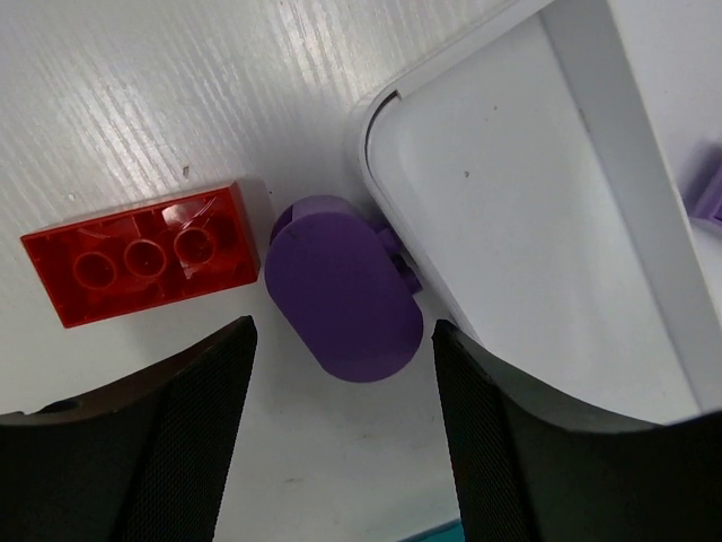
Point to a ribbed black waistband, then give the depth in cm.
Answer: No ribbed black waistband visible
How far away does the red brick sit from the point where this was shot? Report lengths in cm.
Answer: 14.0 centimetres
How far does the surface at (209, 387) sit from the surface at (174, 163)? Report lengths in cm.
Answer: 8.1 centimetres
